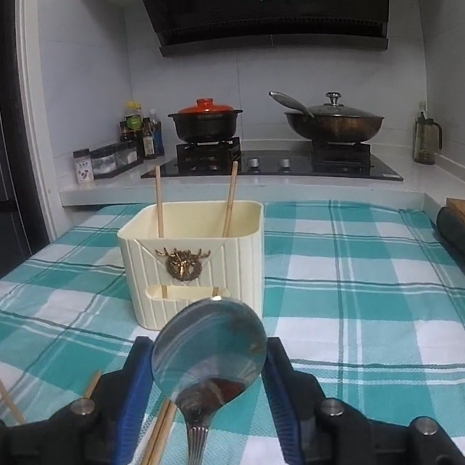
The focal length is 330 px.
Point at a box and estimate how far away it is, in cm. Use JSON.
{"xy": [192, 261], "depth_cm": 33.6}
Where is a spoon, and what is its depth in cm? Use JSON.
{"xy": [210, 351], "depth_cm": 10.9}
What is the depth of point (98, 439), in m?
0.071
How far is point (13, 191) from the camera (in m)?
0.908
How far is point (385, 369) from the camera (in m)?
0.290
